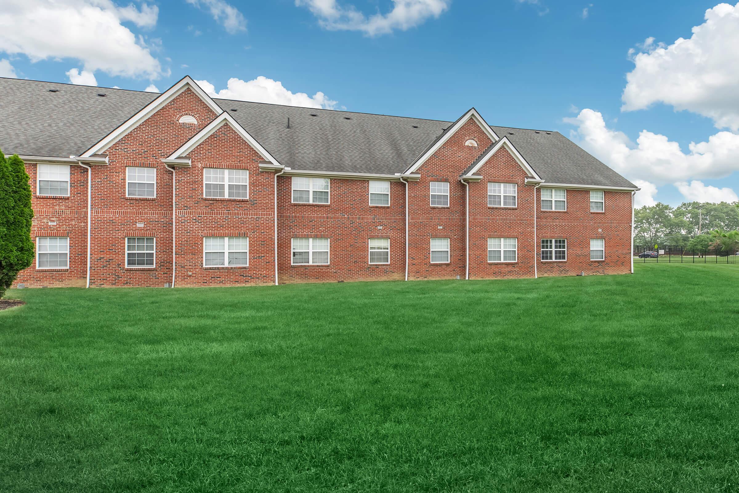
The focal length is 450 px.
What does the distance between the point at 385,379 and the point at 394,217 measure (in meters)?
18.4

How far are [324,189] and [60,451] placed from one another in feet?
64.3

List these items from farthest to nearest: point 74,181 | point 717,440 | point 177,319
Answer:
point 74,181 > point 177,319 > point 717,440

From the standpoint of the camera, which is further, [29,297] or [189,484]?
[29,297]

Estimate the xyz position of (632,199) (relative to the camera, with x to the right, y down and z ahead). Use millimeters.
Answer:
(16954, -3009, 28938)

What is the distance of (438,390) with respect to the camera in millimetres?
5688

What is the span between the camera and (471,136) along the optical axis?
82.3 feet

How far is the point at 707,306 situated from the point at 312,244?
16.3m

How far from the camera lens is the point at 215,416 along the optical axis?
4922 millimetres

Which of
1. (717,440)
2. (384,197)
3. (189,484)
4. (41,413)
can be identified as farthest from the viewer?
(384,197)

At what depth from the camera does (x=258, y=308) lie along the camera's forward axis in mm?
12414

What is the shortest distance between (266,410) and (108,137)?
18984mm

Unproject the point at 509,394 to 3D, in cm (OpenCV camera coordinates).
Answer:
(172, 182, 550)

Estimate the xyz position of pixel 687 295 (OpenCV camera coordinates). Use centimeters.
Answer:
(999, 152, 1410)

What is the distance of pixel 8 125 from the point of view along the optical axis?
2084cm

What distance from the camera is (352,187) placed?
23.6 m

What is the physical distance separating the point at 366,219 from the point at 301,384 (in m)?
18.1

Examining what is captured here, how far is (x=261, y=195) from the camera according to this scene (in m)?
20.9

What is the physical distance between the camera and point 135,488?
11.8 ft

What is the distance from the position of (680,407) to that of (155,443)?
18.6ft

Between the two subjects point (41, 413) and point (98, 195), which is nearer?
point (41, 413)

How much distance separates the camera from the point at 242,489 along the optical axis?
353 cm

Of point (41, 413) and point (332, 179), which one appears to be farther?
point (332, 179)
